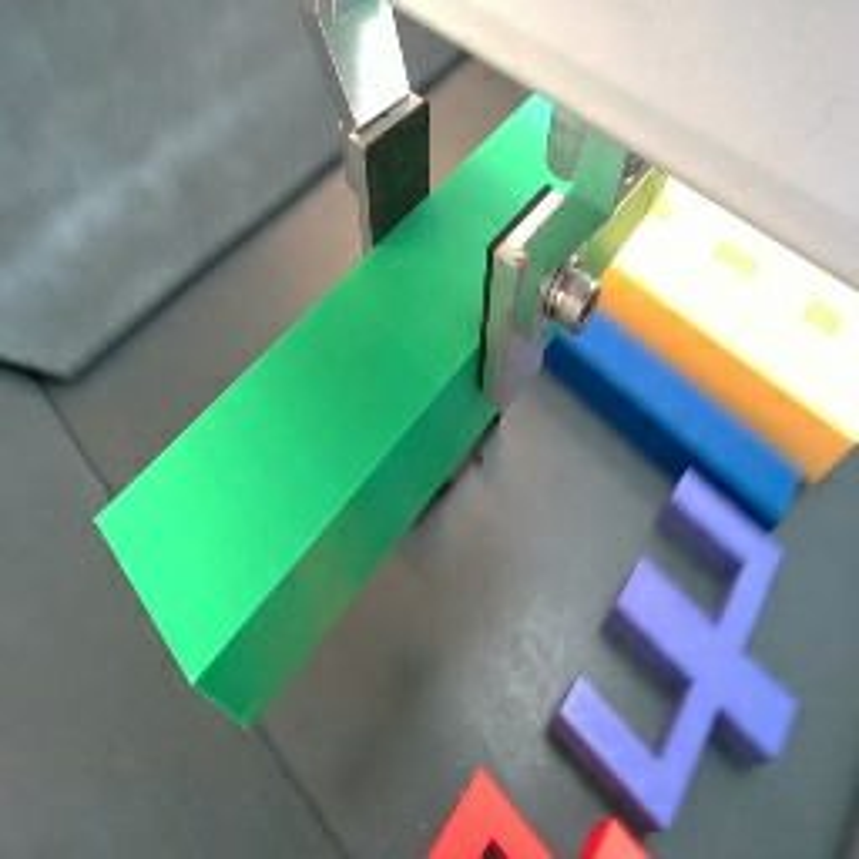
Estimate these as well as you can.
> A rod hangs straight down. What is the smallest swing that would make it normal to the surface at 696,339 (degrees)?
88°
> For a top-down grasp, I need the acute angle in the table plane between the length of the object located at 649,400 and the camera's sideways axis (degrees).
41°
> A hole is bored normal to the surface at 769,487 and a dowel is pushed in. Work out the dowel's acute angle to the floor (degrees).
89°
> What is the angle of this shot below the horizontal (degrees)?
58°
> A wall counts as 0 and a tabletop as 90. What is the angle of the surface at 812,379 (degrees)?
90°
